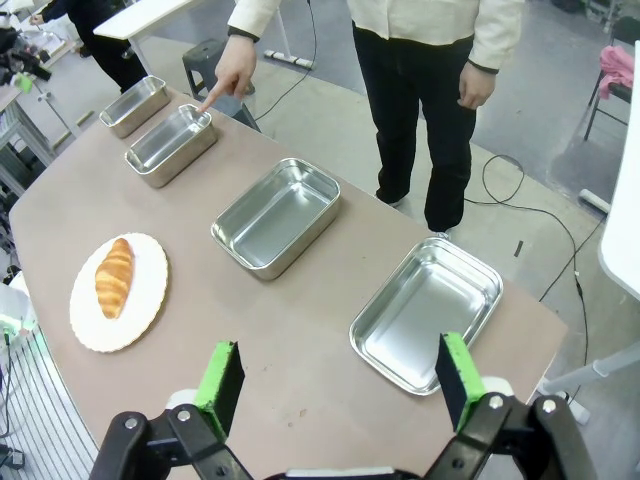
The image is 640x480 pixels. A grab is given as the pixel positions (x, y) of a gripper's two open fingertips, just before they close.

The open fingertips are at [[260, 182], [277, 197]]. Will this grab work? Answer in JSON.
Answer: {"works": true}

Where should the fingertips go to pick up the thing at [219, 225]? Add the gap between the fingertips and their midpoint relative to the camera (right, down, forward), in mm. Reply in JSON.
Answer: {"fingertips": [[242, 282], [256, 258]], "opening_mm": 43, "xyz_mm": [-104, 34, 521]}

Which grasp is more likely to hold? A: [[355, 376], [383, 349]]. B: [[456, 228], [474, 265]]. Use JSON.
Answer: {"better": "A", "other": "finger_hits_object"}

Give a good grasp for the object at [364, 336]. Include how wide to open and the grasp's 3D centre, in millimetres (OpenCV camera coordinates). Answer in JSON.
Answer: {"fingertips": [[407, 241], [423, 280]], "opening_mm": 63, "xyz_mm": [128, 18, 476]}

